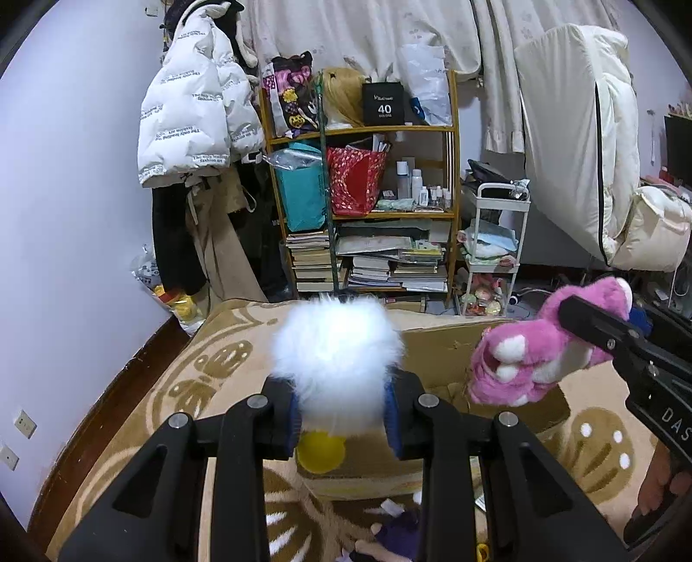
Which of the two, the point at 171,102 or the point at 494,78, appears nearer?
the point at 171,102

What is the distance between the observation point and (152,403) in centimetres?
33.3

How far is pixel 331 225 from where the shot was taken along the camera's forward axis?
941 millimetres

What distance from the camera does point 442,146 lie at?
0.994 m

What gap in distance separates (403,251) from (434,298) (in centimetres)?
26.1

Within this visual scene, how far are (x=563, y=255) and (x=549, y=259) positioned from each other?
9.7 cm

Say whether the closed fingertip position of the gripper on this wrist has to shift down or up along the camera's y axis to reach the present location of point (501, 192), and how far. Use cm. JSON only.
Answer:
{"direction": "up", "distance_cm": 31.8}

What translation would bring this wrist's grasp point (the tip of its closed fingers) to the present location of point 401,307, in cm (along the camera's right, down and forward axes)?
(25.5, 7.5, 100.3)

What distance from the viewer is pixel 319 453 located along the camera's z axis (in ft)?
0.283

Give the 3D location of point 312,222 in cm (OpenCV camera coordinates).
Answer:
(-11.1, -22.2, 98.2)

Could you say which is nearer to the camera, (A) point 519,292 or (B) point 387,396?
(B) point 387,396

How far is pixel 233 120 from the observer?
0.697 metres

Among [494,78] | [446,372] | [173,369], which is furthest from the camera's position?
[494,78]

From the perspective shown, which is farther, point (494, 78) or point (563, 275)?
point (563, 275)

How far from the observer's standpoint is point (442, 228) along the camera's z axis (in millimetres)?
1010

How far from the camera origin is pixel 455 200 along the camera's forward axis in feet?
2.836

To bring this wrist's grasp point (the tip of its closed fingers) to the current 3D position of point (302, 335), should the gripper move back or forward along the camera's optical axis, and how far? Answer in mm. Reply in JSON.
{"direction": "back", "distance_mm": 46}

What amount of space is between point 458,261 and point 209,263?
1.024 metres

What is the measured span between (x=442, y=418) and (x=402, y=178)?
1023 millimetres

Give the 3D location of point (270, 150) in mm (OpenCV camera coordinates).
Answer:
(-264, -484, 874)

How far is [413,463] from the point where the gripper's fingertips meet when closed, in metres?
0.104

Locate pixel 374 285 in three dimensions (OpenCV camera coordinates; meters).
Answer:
(0.136, 0.013, 1.113)

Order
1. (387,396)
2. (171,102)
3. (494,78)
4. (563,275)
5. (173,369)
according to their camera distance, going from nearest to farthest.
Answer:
(387,396) < (173,369) < (171,102) < (494,78) < (563,275)

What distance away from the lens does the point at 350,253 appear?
1.067m

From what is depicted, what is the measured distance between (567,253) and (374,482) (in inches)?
61.58

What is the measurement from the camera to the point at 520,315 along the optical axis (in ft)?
3.240

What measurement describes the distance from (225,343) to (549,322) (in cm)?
48.9
